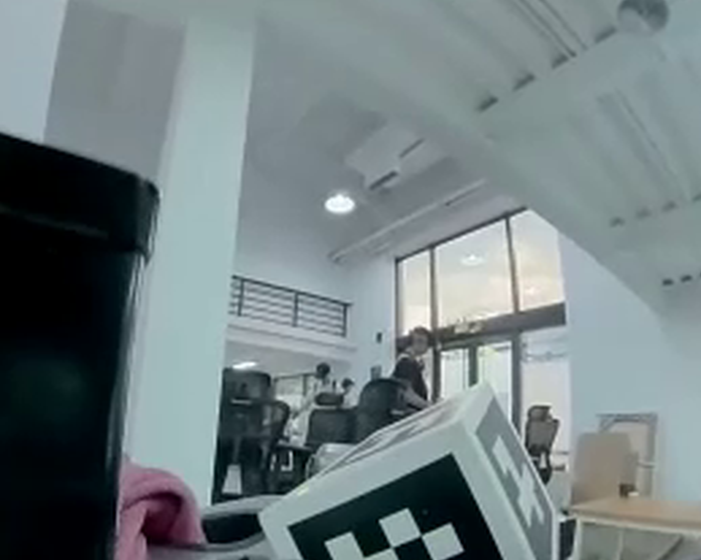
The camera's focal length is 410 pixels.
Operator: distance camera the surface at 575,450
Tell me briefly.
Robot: 14.9 feet.
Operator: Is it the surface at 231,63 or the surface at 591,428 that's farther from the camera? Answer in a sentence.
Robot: That's the surface at 591,428.
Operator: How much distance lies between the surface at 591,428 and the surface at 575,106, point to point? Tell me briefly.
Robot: About 13.3 feet apart.
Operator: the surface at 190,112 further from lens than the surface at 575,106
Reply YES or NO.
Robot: NO
